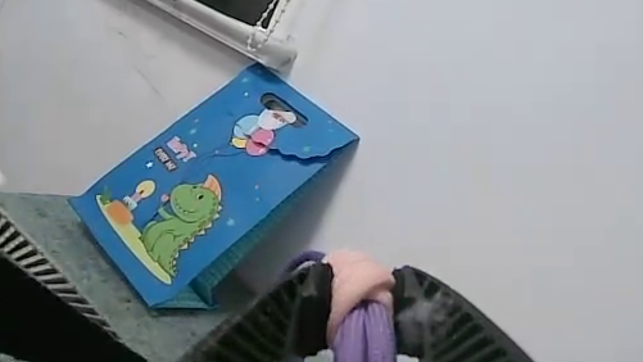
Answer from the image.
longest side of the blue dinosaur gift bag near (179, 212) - 0.26 metres
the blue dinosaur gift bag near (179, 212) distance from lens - 0.59 metres
